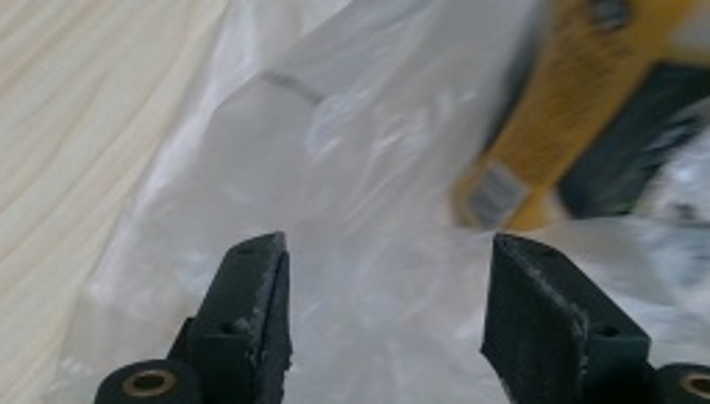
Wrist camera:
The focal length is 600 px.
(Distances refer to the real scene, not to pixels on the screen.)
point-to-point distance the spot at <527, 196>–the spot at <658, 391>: 11.6 centimetres
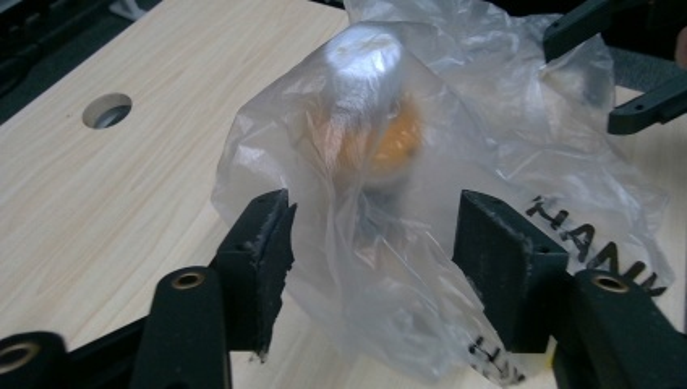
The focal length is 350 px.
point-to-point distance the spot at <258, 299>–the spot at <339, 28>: 40.2 centimetres
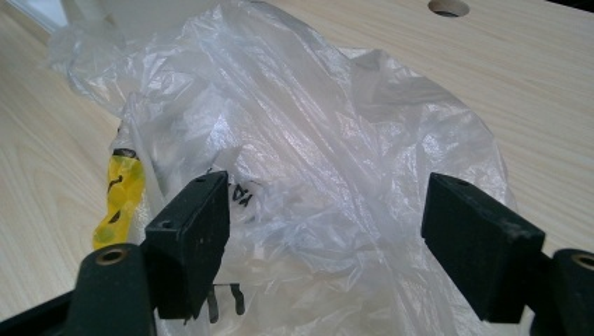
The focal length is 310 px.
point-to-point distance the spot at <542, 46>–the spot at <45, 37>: 57.1 centimetres
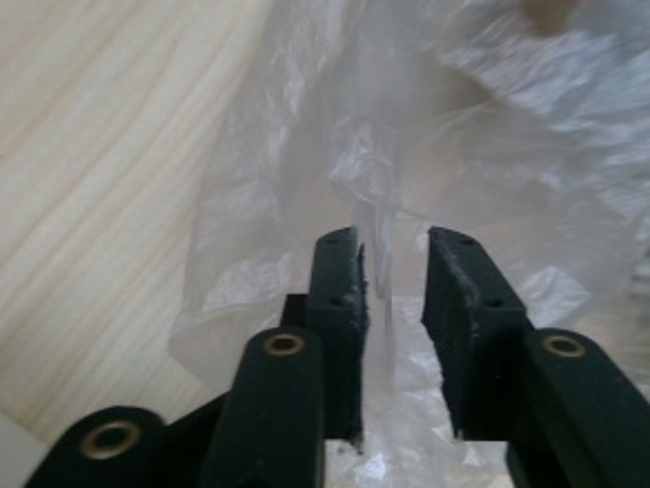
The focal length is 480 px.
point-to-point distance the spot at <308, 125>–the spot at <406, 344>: 10.1 centimetres
